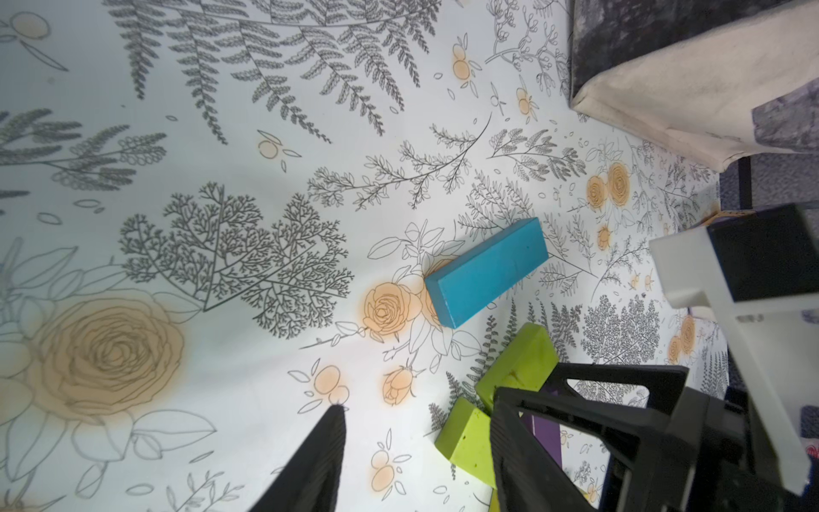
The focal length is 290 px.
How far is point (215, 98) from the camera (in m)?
0.116
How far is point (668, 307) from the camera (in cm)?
32.3
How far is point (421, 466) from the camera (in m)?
0.162
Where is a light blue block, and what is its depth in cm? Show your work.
Location: (496, 263)
Edge pixels: (474, 247), (503, 292)
Size in the image = √((503 − 474)² + (292 − 247)²) = 54 px
Actual size ≈ 3.1 cm
Depth = focal length × actual size ÷ size in the image = 290 × 3.1 ÷ 54 = 16.6 cm
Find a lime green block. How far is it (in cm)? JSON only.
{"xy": [521, 368], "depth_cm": 18.2}
